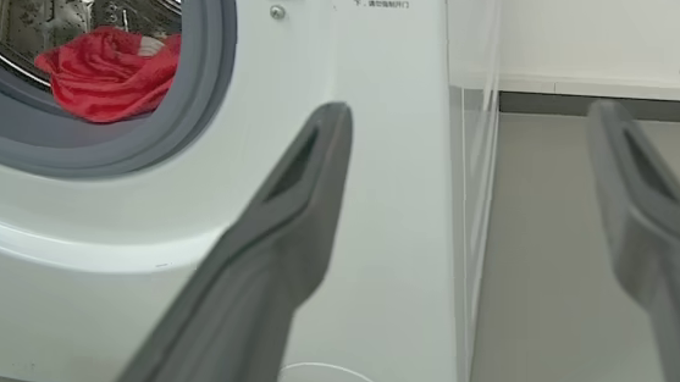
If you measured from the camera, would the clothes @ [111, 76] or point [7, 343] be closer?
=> The clothes @ [111, 76].
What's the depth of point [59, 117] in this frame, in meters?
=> 0.547 m.
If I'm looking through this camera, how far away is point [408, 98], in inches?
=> 13.6 in.
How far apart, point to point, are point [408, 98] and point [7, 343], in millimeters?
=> 529 mm.
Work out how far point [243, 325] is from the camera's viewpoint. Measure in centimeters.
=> 7.9 cm.
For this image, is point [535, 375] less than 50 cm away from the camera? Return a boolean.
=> False
